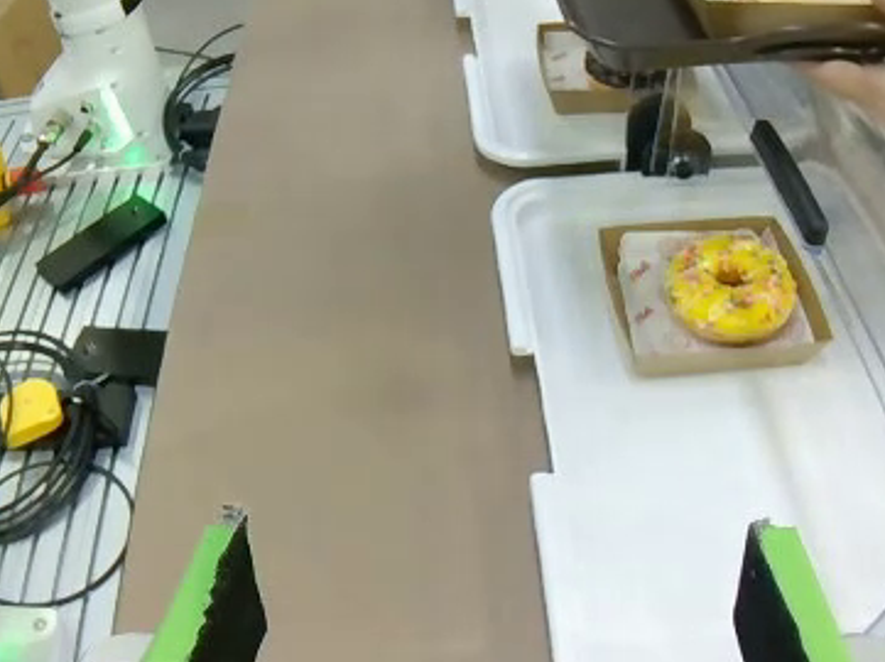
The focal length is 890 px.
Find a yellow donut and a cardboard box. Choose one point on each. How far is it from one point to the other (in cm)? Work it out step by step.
Yellow donut: pixel (729, 283), depth ≈ 61.5 cm
Cardboard box: pixel (768, 354), depth ≈ 57.9 cm
Difference in the image plane ≈ 5.2 cm
Depth difference = 61.5 - 57.9 = 3.6 cm
Total distance = sqrt(difference in the image plane^2 + depth difference^2) = sqrt(5.2^2 + 3.6^2) = 6.3 cm
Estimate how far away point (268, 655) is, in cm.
47.2
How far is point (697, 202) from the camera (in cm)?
69.3
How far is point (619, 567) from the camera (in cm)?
49.1
